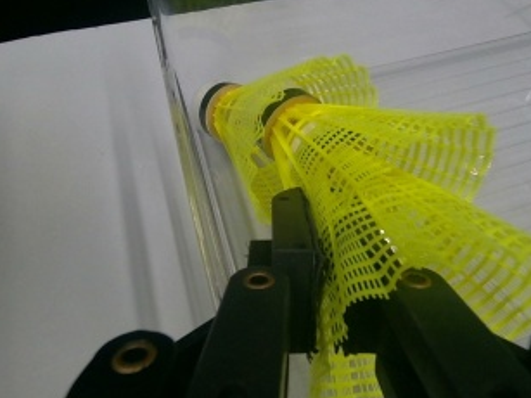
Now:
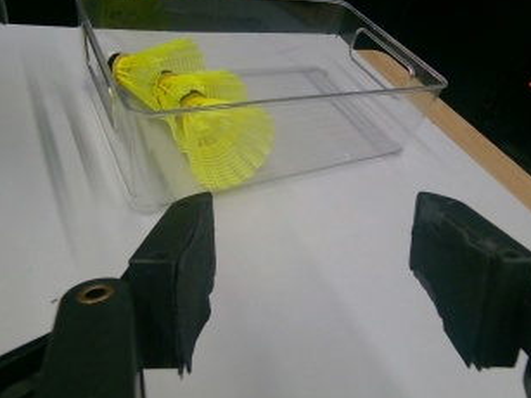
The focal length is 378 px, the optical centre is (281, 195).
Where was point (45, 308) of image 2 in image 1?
out of view
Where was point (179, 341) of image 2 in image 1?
on the gripper
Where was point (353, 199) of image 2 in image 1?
out of view
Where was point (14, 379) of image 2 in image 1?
on the gripper
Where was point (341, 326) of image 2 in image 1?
out of view
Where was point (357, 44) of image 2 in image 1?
out of view
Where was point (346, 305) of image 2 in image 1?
out of view
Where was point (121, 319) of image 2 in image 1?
on the gripper
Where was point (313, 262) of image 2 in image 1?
out of view
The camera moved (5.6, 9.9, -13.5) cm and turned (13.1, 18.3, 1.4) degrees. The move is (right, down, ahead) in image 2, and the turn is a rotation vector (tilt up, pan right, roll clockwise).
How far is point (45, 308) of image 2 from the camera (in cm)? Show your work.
Same point in image 1: out of view, so can't triangulate
Estimated depth ≈ 18.4 cm
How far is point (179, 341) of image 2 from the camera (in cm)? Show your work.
Same point in image 1: it moves with the camera, so can't triangulate
Estimated depth ≈ 6.8 cm
